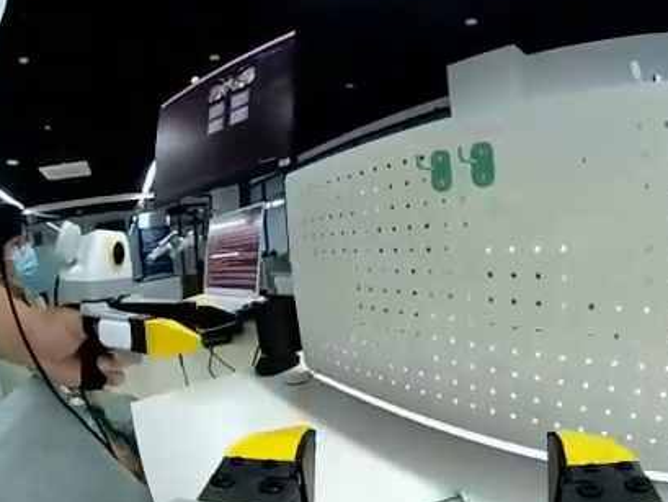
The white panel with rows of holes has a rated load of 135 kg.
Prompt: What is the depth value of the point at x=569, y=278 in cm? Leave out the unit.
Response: 24.6

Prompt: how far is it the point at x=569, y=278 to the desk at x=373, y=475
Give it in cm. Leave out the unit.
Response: 28.6

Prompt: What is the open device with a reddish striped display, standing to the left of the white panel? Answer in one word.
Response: Laptop

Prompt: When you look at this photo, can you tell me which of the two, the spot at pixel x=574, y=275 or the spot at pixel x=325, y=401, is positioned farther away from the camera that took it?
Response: spot at pixel x=325, y=401

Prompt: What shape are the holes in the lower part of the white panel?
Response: They look like small round dots.

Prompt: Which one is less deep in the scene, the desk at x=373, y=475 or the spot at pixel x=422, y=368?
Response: desk at x=373, y=475

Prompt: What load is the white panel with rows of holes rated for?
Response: It is rated for 135 kg.

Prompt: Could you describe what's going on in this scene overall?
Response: A gripper with yellow-tipped jaws is above a white tabletop, facing an upright white panel full of holes with two green pieces on it. On the left, a person's hand is by another yellow-tipped gripper, near white equipment and an open laptop. A large dark screen hangs under a black ceiling in the background.

